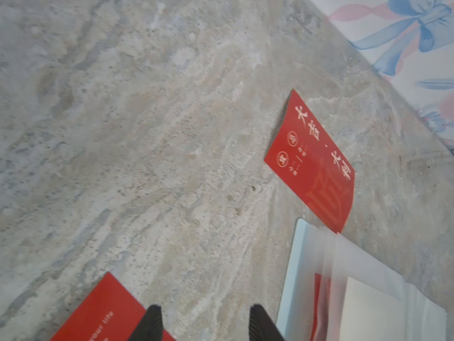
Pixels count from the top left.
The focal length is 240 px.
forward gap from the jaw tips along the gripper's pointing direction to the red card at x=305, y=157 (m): 0.169
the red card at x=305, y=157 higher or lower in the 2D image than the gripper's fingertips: higher
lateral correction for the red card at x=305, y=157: right
